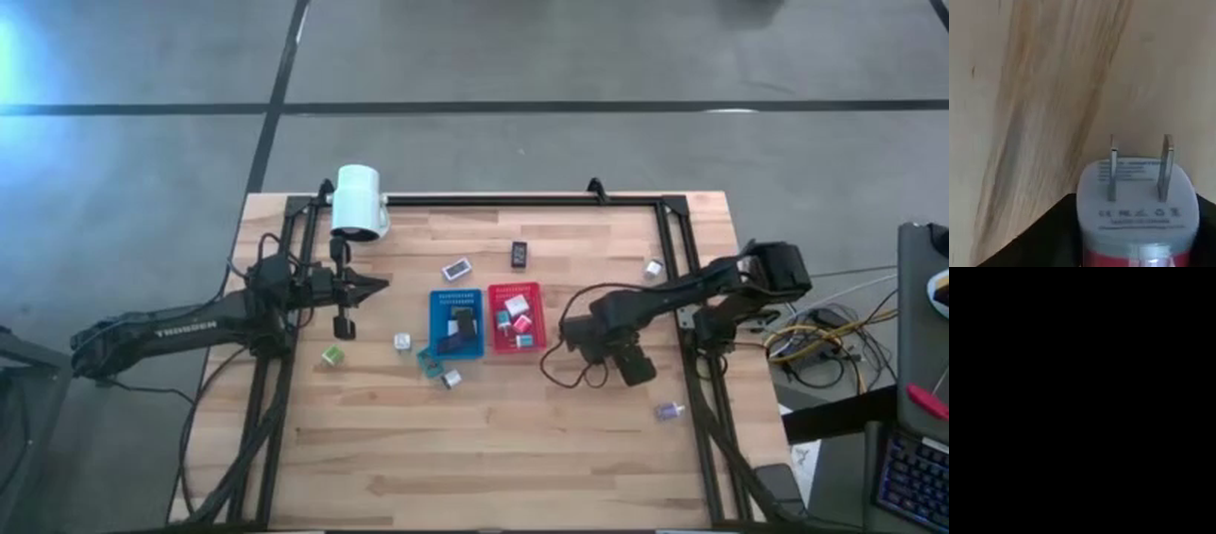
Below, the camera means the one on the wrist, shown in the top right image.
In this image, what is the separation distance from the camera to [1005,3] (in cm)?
9.2

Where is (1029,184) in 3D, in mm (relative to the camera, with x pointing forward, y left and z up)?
(126, 19, -18)

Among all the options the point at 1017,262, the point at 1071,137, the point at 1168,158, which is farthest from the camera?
the point at 1071,137

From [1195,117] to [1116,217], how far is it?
41 millimetres

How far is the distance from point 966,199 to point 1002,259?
0.248ft

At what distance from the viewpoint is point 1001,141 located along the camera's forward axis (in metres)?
0.12

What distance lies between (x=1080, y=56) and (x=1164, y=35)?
0.02m

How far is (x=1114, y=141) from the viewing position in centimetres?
11.2

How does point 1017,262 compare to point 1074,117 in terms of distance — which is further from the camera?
point 1074,117

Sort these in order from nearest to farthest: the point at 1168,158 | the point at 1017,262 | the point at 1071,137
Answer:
1. the point at 1017,262
2. the point at 1168,158
3. the point at 1071,137

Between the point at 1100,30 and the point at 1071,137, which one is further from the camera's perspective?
the point at 1071,137

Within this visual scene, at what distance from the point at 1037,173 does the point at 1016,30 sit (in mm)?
50

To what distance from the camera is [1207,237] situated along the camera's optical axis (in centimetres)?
8.1

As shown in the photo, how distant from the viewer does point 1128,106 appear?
10.5cm

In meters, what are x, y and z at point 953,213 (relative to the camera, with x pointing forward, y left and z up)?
(0.139, 0.051, -0.032)

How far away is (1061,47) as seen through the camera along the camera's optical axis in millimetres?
97

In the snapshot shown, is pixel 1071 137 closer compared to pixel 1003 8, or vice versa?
pixel 1003 8

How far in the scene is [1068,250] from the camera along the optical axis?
0.08 meters

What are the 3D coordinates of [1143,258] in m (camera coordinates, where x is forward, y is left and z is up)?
(0.080, -0.015, -0.029)

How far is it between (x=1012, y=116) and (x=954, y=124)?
0.02 metres

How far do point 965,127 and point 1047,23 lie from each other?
0.147ft

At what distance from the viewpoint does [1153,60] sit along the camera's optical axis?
9.6 cm

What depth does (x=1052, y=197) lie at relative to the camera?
12.9cm
